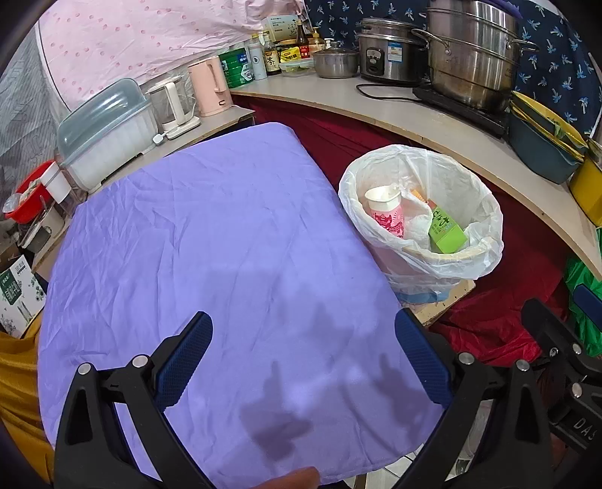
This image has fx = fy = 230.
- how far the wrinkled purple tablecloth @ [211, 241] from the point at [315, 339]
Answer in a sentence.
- Measured in 3D, the distance from the wrinkled purple tablecloth @ [211, 241] to the point at [315, 339] is 19.5 cm.
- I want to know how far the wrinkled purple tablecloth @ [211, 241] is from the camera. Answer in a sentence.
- The range from the camera to the wrinkled purple tablecloth @ [211, 241] is 30.9 cm.
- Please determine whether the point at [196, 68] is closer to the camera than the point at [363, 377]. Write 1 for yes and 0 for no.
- 0
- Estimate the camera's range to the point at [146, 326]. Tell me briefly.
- The camera depth at the point at [146, 326] is 23.0 cm.
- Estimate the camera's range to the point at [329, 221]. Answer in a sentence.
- The camera's distance to the point at [329, 221] comes out to 31.2 cm.
